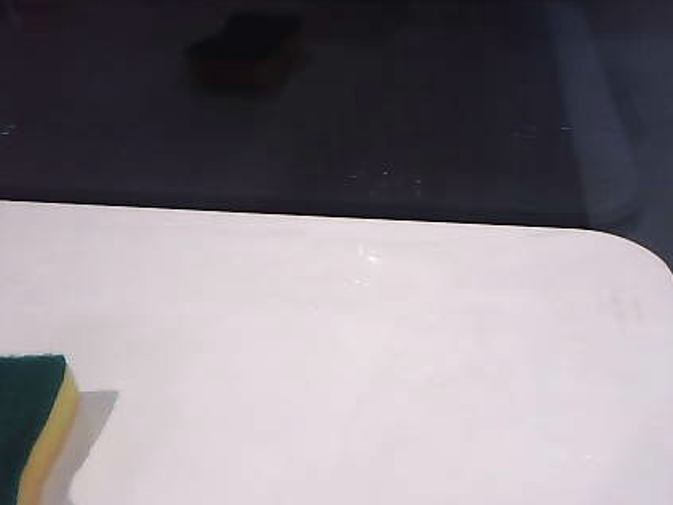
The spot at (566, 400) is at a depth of 32.5 cm.
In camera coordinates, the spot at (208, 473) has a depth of 30.0 cm.
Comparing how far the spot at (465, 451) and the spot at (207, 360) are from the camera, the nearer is the spot at (465, 451).
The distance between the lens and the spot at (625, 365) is 34.3 cm.
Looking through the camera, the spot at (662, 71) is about 39.6 cm away.
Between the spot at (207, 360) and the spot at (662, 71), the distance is 28.9 cm.
